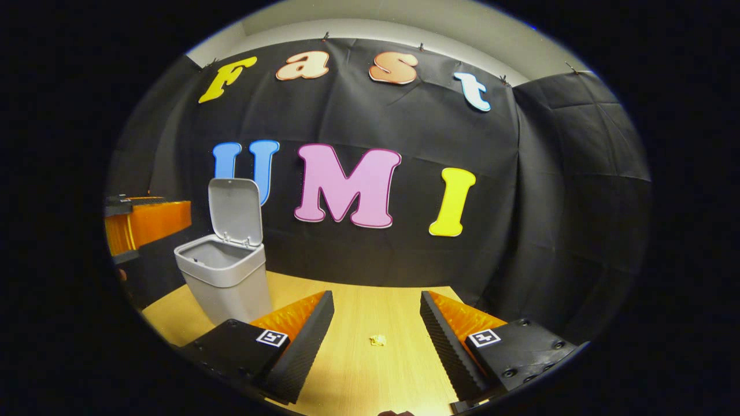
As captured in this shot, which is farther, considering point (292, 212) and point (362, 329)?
point (292, 212)

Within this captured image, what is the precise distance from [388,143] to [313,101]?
0.367 meters

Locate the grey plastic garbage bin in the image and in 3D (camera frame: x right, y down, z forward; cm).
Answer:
(222, 277), at (-31.3, 15.5, 27.4)

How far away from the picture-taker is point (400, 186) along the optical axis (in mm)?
688

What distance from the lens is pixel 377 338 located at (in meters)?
0.439

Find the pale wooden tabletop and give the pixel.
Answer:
(370, 375)

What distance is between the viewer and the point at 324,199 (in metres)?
0.672

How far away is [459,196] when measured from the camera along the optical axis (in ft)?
2.340

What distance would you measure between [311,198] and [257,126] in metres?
0.437

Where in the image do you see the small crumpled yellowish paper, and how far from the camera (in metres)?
(377, 340), 0.428 metres

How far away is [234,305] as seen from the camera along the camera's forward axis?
0.295m

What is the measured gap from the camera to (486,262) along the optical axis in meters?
0.808

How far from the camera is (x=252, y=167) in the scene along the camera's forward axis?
2.044ft

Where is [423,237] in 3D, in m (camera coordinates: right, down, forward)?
(0.214, 0.117, 0.736)

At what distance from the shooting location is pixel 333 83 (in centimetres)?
58.0

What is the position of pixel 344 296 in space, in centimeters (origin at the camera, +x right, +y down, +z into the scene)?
(-10.8, 38.0, 66.5)

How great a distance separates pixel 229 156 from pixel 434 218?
920 millimetres

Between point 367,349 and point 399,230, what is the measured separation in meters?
0.507

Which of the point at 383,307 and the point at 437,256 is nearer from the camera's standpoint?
the point at 383,307

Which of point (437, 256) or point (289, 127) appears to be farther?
point (437, 256)
